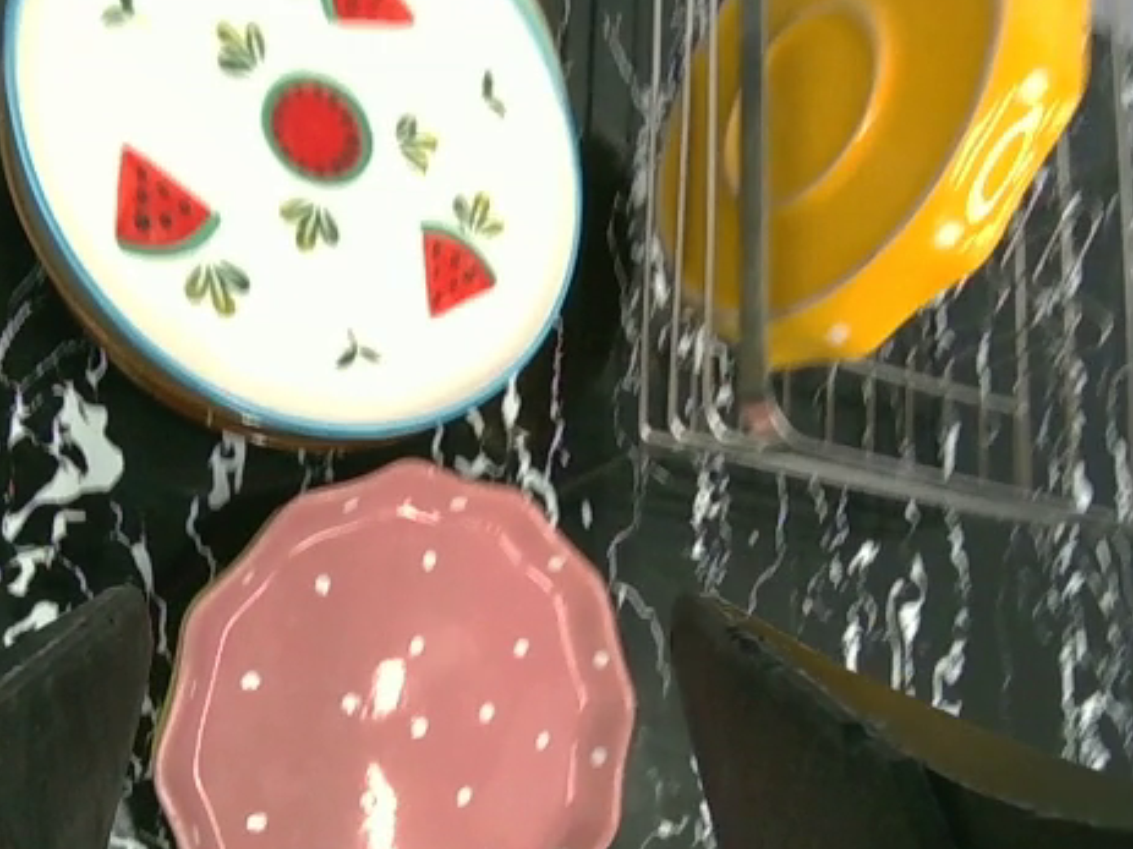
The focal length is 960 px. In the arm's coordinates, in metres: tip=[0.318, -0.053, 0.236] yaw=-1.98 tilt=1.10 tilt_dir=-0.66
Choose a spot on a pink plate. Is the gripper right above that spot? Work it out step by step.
Pink plate: at (390, 764)
Going straight down, the gripper lands at: (179, 636)
Error right in the image ≈ 0.085 m
Error up in the image ≈ -0.045 m
Image right, in the arm's axes = (cos(yaw), sin(yaw)) = (cos(-1.98), sin(-1.98)) = (-0.398, -0.917)
Image up, in the arm's axes = (-sin(yaw), cos(yaw)) = (0.917, -0.398)
Move = error right × image right + error up × image up = 0.085 × (-0.398, -0.917) + (-0.045) × (0.917, -0.398) = (-0.075, -0.060) m
Target = tip + move = (0.318, -0.053) + (-0.075, -0.060) = (0.243, -0.113) m
Length of the move = √((-0.075)² + (-0.060)²) = 0.096 m
Lined up (within 0.02 m)? 0.096 ≥ 0.02, so no
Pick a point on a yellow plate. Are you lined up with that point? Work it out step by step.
Yellow plate: at (928, 18)
Going straight down, the gripper lands at: (179, 636)
Error right in the image ≈ 0.211 m
Error up in the image ≈ 0.208 m
Image right, in the arm's axes = (cos(yaw), sin(yaw)) = (cos(-1.98), sin(-1.98)) = (-0.398, -0.917)
Image up, in the arm's axes = (-sin(yaw), cos(yaw)) = (0.917, -0.398)
Move = error right × image right + error up × image up = 0.211 × (-0.398, -0.917) + 0.208 × (0.917, -0.398) = (0.107, -0.276) m
Target = tip + move = (0.318, -0.053) + (0.107, -0.276) = (0.425, -0.329) m
Length of the move = √(0.107² + (-0.276)²) = 0.296 m
Lined up (within 0.02 m)? 0.296 ≥ 0.02, so no
